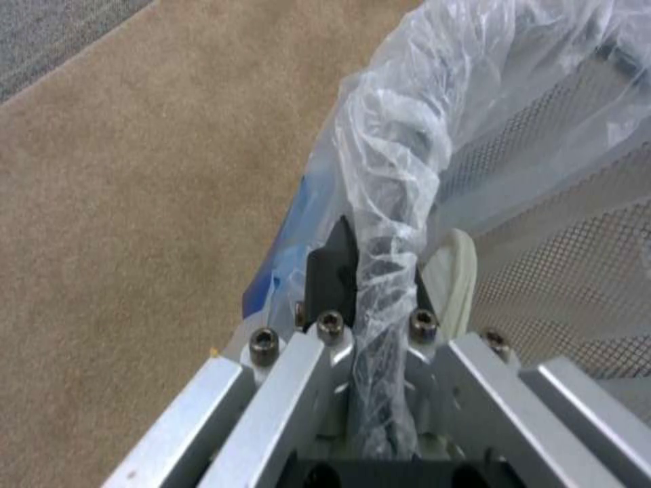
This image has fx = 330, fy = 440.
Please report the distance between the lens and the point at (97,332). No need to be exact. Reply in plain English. Around 0.38 m.
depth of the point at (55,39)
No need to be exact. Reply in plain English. The camera is 0.50 m from the point at (55,39).
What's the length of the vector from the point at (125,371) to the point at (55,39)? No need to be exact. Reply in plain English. Roughly 0.41 m in a straight line.
